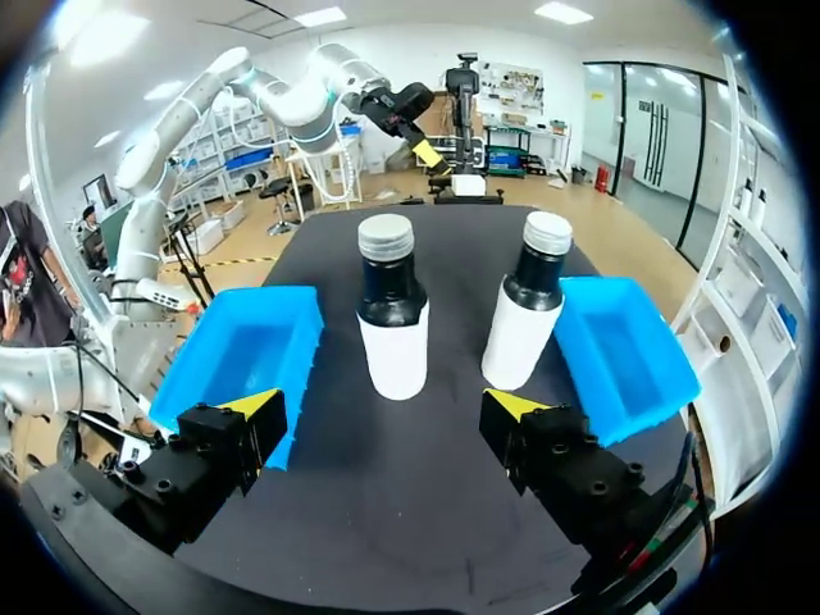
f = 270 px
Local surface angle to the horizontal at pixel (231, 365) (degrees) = 3
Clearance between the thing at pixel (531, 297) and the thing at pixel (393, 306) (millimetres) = 66
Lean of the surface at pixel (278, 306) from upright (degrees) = 7
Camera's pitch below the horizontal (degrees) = 43
